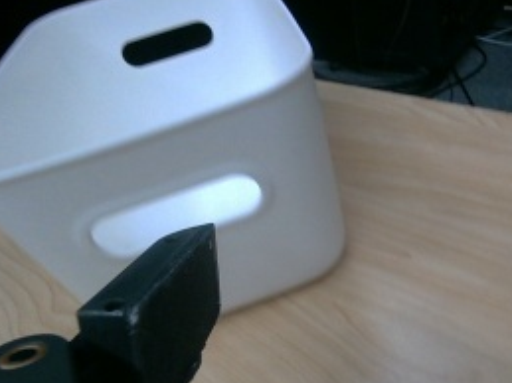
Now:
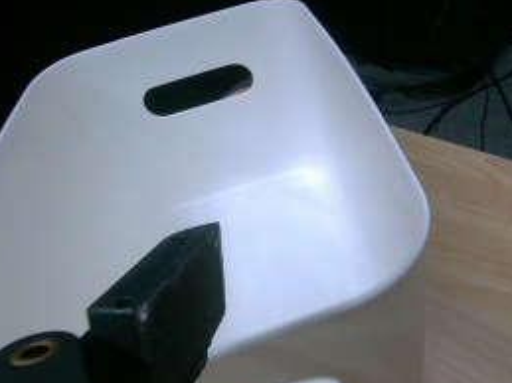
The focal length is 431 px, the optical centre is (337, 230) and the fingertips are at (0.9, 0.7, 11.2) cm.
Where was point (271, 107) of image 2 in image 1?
[228, 62]
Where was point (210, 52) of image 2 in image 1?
[175, 10]
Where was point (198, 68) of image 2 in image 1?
[167, 22]
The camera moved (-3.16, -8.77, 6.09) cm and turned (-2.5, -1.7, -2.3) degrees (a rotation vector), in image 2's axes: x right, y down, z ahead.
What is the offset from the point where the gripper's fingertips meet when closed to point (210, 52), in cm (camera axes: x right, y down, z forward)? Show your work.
In image 1: (175, 10)
Lens distortion: small
Corrected for the turn = (175, 10) rotated by (2.5, 1.7, 2.3) degrees = (195, -18)
Shift in y = -18 - 52 = -70 px
Pixels from centre = -18 - 230 = -248 px
Depth = (focal length × move down - pixels from centre × move ahead) / shift = (431 × (-8.77) - (-248) × 6.09) / (-70) = (-3779.87 - (-1510.32)) / (-70) = -2269.55 / (-70) = 32.4 cm
Right of the camera = (x - centre x) × depth / focal length = (210 - 337) × 32.4 / 431 = -9.5 cm
Down from the camera = (y - centre y) × depth / focal length = (52 - 230) × 32.4 / 431 = -13.4 cm
From the fingertips = (right, down, depth) - fingertips = (-9.5, -13.4, 32.4) - (0.9, 0.7, 11.2) = (-10.4, -14.1, 21.2) cm
If I closed now, would that point be between the fingertips? no
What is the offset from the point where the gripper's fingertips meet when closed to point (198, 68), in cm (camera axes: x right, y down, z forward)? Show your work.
In image 1: (167, 22)
Lens distortion: small
Corrected for the turn = (167, 22) rotated by (2.5, 1.7, 2.3) degrees = (187, -6)
Shift in y = -6 - 68 = -74 px
Pixels from centre = -6 - 230 = -236 px
Depth = (focal length × move down - pixels from centre × move ahead) / shift = (431 × (-8.77) - (-236) × 6.09) / (-74) = (-3779.87 - (-1437.24)) / (-74) = -2342.63 / (-74) = 31.7 cm
Right of the camera = (x - centre x) × depth / focal length = (198 - 337) × 31.7 / 431 = -10.2 cm
Down from the camera = (y - centre y) × depth / focal length = (68 - 230) × 31.7 / 431 = -11.9 cm
From the fingertips = (right, down, depth) - fingertips = (-10.2, -11.9, 31.7) - (0.9, 0.7, 11.2) = (-11.1, -12.6, 20.5) cm
If I closed now, would that point be between the fingertips? no
